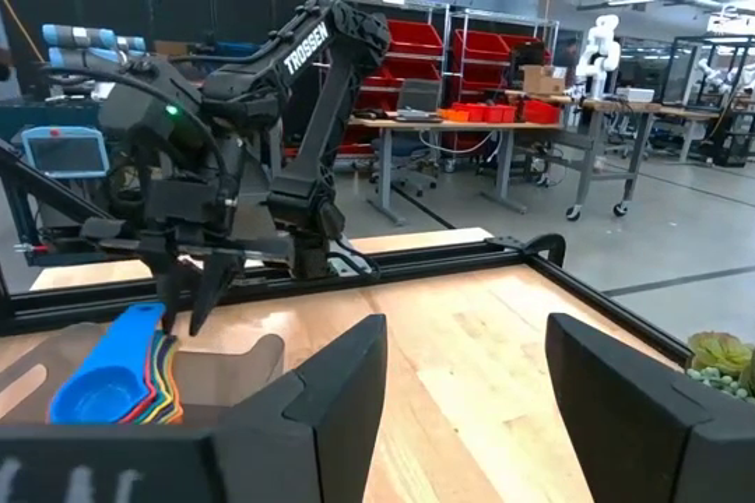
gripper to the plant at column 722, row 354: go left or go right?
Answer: right
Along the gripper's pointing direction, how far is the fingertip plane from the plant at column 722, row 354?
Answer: roughly 25.7 centimeters
